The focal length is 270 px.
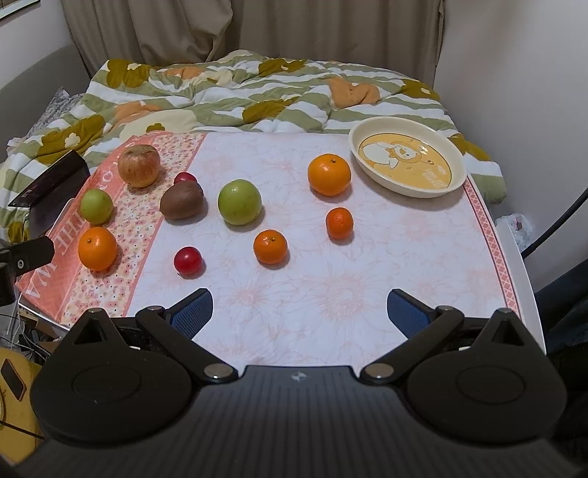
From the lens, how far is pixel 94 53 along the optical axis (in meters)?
1.071

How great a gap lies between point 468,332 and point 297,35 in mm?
1584

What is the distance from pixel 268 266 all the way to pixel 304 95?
0.737 meters

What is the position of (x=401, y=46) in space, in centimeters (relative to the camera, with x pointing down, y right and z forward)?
(-101.6, 58.4, 122.7)

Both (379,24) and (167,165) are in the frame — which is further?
(379,24)

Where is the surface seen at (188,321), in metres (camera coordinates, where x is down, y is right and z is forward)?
(0.040, -0.046, 0.103)

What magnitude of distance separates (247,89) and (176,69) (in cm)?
39.5

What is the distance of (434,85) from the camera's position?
1229 millimetres

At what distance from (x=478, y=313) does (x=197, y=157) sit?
46.8cm

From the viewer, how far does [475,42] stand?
2.538 ft

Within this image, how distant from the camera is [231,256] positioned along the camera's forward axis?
313 mm

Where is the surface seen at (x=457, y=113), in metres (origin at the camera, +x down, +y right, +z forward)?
(-0.530, 0.744, 1.050)

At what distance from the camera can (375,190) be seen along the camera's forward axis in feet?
1.255

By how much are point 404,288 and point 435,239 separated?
3.58 inches

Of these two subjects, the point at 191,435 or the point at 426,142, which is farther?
the point at 426,142

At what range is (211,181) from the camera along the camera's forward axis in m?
0.391

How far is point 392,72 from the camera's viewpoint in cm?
120.1

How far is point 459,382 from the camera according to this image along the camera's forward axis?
46mm

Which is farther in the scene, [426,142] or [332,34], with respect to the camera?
[332,34]

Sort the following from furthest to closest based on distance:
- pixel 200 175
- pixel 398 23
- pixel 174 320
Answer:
pixel 398 23, pixel 200 175, pixel 174 320

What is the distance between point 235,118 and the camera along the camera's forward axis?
829 millimetres

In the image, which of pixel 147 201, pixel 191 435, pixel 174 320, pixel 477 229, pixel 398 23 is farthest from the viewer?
pixel 398 23

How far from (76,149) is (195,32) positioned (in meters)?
0.847
